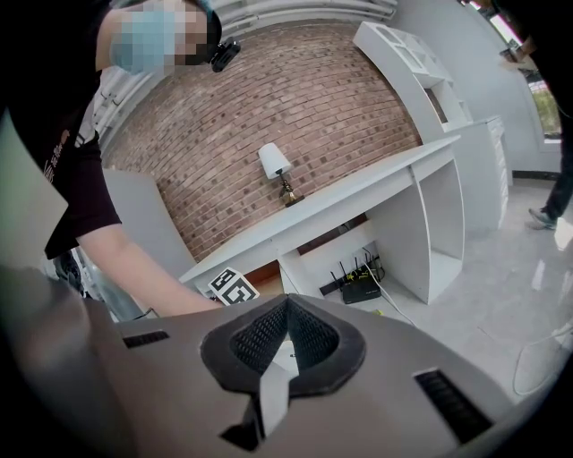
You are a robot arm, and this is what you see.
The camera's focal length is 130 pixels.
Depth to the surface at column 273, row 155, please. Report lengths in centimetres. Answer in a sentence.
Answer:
The range from the camera to the surface at column 273, row 155 is 72.1 centimetres.
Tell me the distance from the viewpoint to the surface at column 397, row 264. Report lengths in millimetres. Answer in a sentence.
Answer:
The surface at column 397, row 264 lies at roughly 692 millimetres from the camera.
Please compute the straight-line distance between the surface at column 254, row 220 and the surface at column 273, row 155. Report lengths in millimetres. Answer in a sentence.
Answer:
The segment joining the surface at column 254, row 220 and the surface at column 273, row 155 has a length of 450 millimetres.
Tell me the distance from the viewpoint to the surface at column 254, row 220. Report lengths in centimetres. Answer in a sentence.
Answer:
The surface at column 254, row 220 is at a depth of 93.1 centimetres.
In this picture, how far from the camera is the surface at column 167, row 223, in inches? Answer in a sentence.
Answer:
In camera coordinates, the surface at column 167, row 223 has a depth of 30.9 inches.
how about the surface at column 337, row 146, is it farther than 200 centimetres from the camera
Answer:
no
